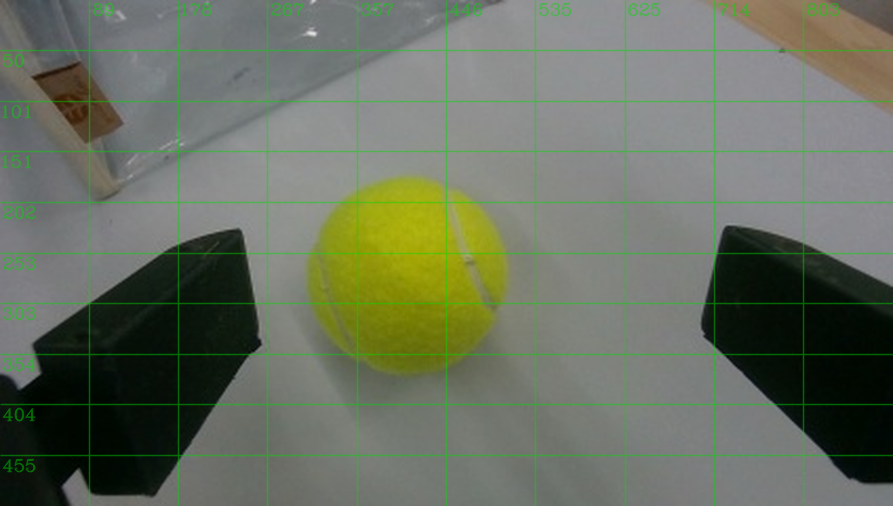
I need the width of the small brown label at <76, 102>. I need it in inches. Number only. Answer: 0.7
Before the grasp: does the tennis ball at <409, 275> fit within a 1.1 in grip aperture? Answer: nope
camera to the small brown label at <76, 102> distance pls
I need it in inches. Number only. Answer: 7.4
